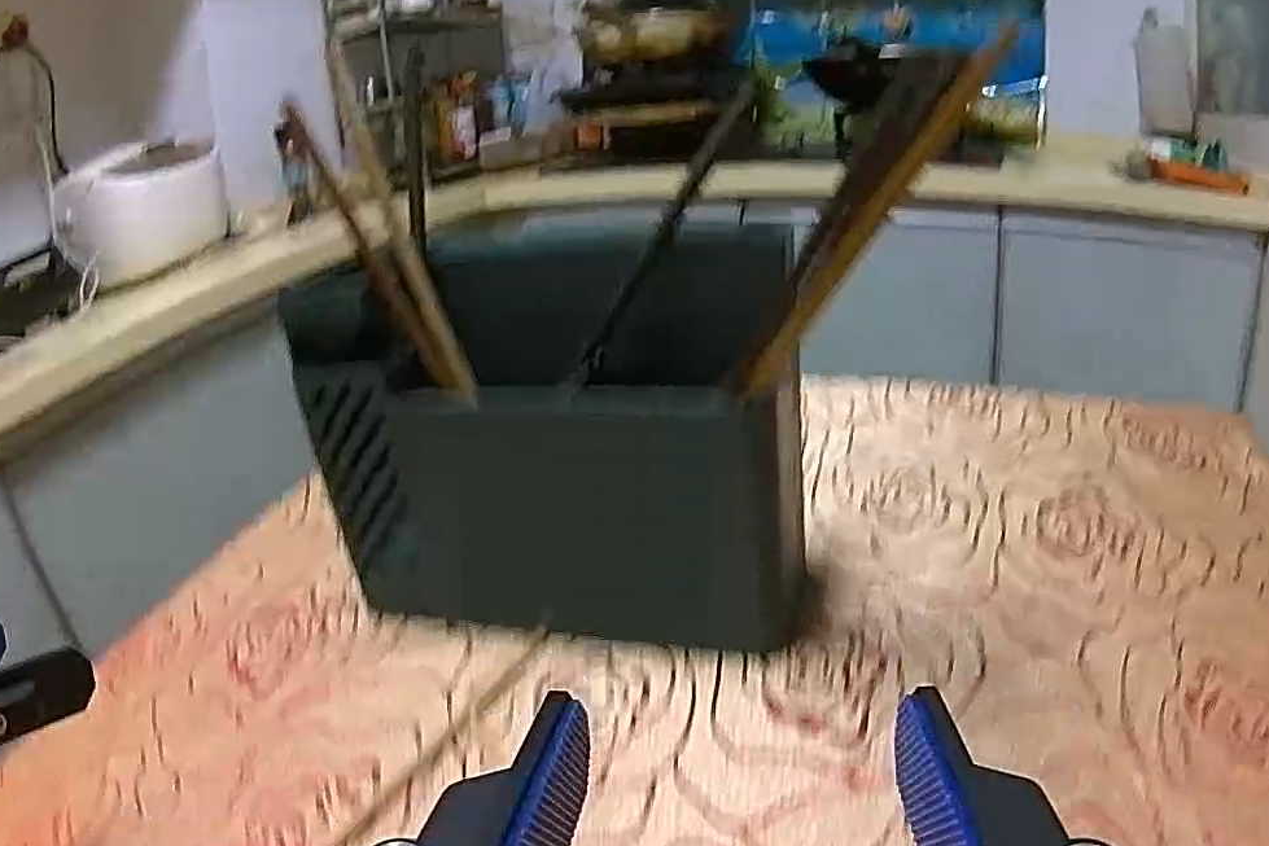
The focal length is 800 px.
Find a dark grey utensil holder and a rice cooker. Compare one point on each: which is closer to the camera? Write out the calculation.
Dark grey utensil holder: pixel (637, 504), depth ≈ 29.4 cm
Rice cooker: pixel (134, 213), depth ≈ 82.3 cm
Comparison: 29.4 < 82.3
Answer: dark grey utensil holder
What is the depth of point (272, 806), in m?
0.255
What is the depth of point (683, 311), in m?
0.296
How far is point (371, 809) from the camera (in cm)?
25.8
